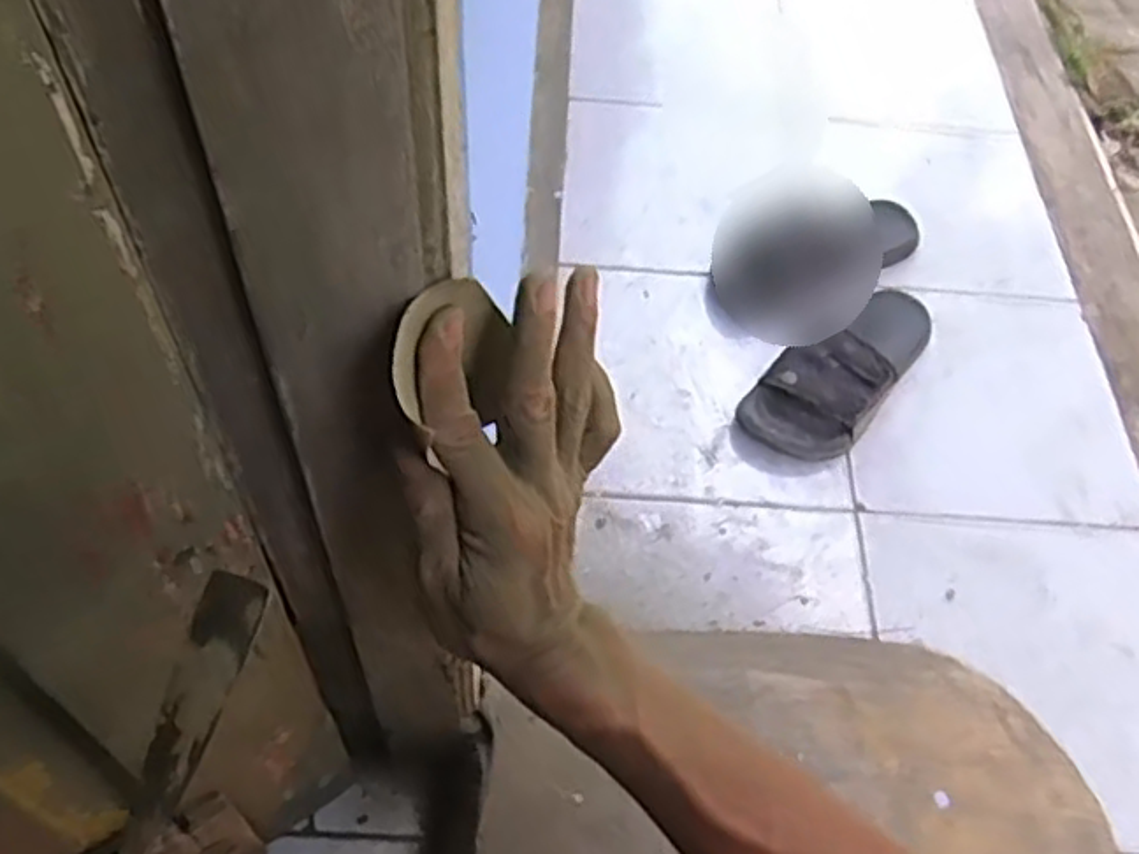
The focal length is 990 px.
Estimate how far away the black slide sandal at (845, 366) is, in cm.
98.7
